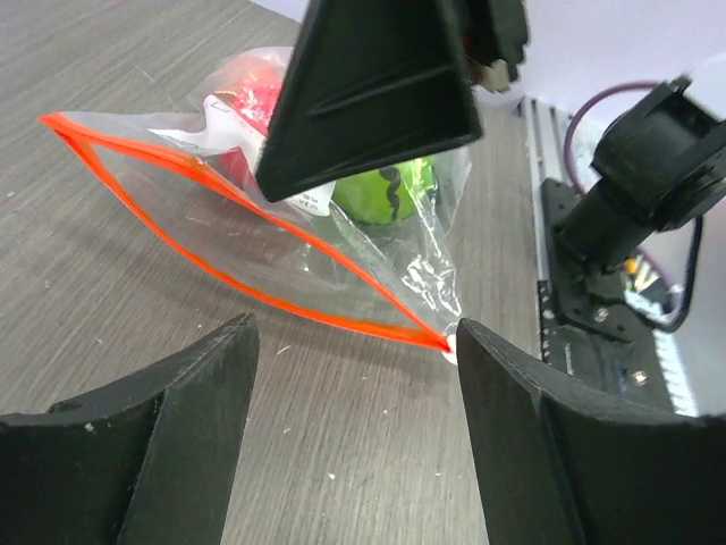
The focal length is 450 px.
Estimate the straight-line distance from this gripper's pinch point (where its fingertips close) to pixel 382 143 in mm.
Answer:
62

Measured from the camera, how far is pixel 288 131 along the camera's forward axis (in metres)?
0.148

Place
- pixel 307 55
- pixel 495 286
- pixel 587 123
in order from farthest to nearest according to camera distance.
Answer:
pixel 587 123 → pixel 495 286 → pixel 307 55

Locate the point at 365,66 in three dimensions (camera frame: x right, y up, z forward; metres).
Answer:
(0.001, 0.064, 0.135)

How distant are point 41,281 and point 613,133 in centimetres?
39.8

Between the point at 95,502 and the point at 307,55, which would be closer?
the point at 95,502

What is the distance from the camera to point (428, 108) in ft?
0.463

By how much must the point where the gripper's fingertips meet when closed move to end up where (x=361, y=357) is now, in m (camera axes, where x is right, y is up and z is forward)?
(0.001, -0.035, 0.130)

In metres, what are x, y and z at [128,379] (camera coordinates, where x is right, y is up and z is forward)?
(-0.048, -0.022, 0.091)

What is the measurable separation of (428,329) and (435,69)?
154mm

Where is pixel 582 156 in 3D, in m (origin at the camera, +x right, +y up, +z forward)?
(0.278, 0.150, 0.560)

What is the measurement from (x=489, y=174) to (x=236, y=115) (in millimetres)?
297

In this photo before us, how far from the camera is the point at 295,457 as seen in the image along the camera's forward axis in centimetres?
22.9

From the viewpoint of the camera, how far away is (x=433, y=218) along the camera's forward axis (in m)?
0.306

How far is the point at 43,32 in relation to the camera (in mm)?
390

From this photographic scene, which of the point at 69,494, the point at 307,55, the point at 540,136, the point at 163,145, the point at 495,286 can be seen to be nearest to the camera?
the point at 69,494

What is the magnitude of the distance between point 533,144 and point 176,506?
565 mm

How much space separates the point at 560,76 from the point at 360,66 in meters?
0.585

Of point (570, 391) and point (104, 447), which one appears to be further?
point (570, 391)

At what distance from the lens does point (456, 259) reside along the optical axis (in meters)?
0.366

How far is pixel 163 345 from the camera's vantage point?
9.63 inches

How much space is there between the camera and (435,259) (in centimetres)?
29.5

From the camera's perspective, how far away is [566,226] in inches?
16.02

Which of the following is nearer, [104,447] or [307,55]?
[104,447]

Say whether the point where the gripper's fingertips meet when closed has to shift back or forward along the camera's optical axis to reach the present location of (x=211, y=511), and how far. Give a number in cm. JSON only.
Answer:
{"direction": "back", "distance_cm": 4.6}

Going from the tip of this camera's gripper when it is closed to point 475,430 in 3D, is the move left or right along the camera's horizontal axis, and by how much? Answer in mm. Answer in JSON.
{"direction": "right", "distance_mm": 33}

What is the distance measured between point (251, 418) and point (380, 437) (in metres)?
0.072
